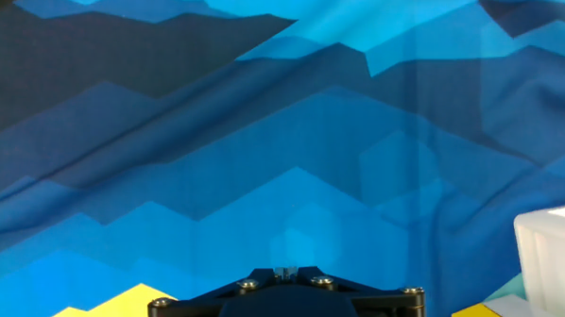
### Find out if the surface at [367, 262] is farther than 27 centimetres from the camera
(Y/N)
Y

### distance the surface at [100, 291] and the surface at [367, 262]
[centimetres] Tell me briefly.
Straight line: 24.3 centimetres.

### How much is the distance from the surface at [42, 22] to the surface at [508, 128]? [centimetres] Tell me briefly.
About 43.0 centimetres.

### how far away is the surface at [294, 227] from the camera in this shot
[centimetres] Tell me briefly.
It's 39.5 centimetres away.

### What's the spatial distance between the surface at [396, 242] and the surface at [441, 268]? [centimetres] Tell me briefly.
I get 5.2 centimetres.

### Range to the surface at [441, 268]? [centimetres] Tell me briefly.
The surface at [441, 268] sits about 40.8 centimetres away.

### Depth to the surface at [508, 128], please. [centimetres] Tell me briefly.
40.6 centimetres.

